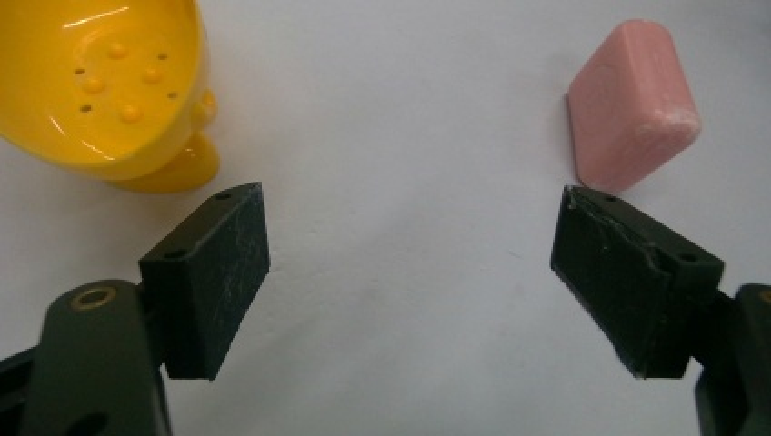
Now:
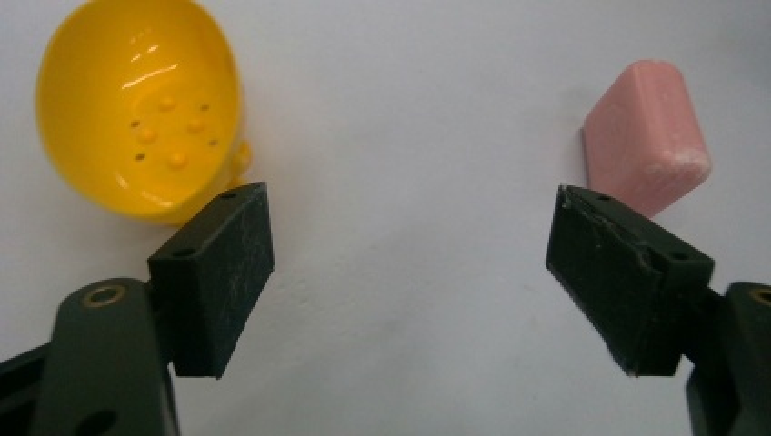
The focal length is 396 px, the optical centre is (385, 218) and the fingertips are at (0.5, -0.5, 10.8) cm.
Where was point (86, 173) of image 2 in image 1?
[17, 118]
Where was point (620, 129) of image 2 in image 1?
[609, 91]
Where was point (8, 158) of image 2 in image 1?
out of view
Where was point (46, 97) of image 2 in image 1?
out of view
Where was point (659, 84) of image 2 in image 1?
[648, 44]
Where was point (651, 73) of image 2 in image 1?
[641, 33]
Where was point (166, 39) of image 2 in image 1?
out of view
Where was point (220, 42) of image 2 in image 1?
out of view
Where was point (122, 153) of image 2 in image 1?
[64, 103]
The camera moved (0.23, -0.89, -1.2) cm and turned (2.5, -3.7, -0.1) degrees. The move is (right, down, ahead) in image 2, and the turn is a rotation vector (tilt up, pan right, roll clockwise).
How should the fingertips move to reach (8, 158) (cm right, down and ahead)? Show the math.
In image 1: out of view, so can't triangulate
Estimated depth ≈ 18.7 cm
Right of the camera ≈ -18.0 cm
Down from the camera ≈ -2.8 cm
From the fingertips = (right, down, depth) - fingertips = (-18.0, -2.8, 18.7) - (0.5, -0.5, 10.8) = (-18.5, -2.3, 7.9) cm
Between the fingers? no
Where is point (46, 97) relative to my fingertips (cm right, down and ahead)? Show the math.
In image 1: out of view, so can't triangulate
Estimated depth ≈ 15.3 cm
Right of the camera ≈ -13.3 cm
Down from the camera ≈ -4.7 cm
From the fingertips = (right, down, depth) - fingertips = (-13.3, -4.7, 15.3) - (0.5, -0.5, 10.8) = (-13.8, -4.2, 4.5) cm
Between the fingers? no
